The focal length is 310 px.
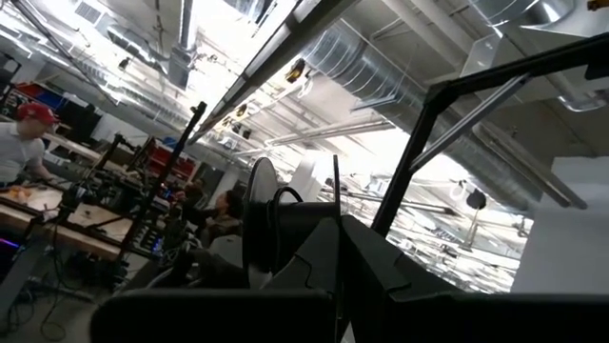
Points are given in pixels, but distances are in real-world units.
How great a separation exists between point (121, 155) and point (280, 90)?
1.97 m

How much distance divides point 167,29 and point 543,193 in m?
4.96

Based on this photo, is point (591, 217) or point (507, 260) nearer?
point (591, 217)

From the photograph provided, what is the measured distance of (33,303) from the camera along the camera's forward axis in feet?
7.09

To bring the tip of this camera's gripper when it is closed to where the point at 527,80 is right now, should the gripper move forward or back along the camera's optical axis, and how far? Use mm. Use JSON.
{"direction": "forward", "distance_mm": 485}

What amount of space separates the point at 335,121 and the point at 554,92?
117.86 inches

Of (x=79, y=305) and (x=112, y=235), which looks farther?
(x=79, y=305)

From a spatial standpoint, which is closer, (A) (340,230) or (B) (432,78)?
(A) (340,230)

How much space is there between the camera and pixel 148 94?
5195mm

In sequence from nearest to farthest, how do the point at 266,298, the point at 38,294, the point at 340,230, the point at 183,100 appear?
1. the point at 266,298
2. the point at 340,230
3. the point at 38,294
4. the point at 183,100

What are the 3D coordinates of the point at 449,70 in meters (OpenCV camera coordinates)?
(1.249, -0.898, 2.670)

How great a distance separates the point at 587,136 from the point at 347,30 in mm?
2314

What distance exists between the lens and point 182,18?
10.983ft

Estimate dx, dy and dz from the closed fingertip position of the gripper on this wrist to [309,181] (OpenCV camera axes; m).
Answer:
(0.047, 0.105, 5.133)

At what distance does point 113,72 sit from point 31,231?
4.28 meters

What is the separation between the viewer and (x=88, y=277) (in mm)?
2676

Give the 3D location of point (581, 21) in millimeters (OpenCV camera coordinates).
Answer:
(1176, -651, 1305)

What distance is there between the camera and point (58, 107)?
4.66 metres

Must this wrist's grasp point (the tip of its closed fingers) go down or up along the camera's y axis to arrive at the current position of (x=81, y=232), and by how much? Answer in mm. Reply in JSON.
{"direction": "down", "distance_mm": 322}

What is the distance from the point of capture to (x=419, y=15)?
2186mm

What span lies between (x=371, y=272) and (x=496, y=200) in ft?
13.37

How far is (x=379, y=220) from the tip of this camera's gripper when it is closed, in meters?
0.65

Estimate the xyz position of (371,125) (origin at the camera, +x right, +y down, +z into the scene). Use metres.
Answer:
(0.789, -0.590, 3.733)

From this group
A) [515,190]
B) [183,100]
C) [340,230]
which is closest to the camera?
[340,230]

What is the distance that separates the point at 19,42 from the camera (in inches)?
185.79

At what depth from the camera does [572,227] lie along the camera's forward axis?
2.82 metres

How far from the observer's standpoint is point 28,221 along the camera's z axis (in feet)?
5.28
